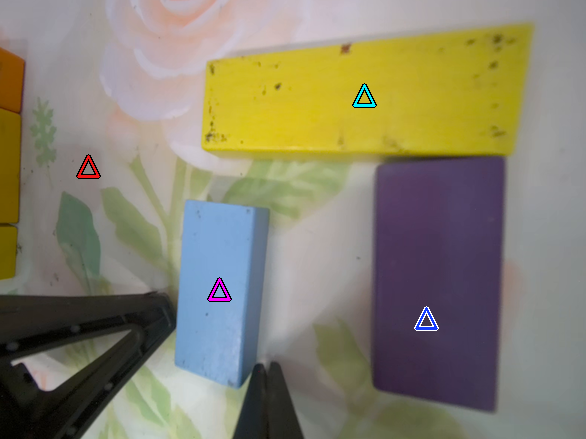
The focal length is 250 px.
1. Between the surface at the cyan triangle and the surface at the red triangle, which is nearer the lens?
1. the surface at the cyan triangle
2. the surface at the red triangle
1.
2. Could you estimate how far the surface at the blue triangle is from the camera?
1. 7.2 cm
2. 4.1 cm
1.
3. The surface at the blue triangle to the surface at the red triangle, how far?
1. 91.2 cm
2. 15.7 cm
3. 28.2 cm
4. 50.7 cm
2.
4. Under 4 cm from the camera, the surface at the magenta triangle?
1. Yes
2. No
2.
